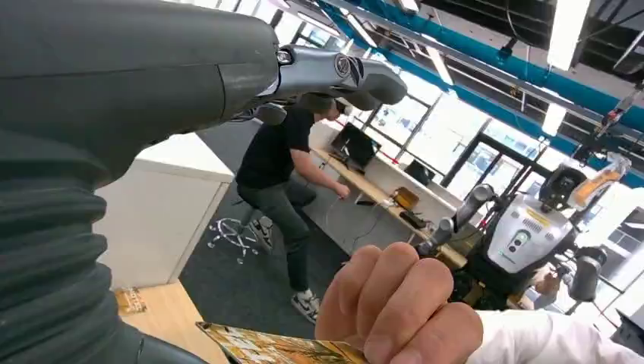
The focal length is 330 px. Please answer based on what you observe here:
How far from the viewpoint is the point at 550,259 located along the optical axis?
5.060ft

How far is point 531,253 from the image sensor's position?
60.49 inches

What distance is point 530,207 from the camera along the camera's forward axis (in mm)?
1579

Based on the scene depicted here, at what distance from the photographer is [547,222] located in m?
1.524

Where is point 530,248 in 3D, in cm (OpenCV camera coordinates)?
(98.1, 30.3, 153.6)

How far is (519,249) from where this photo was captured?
1.552 metres

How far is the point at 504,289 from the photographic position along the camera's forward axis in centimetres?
160.2

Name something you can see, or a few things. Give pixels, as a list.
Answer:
- card (273,349)

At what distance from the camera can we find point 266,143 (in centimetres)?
183.4

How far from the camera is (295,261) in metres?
1.963
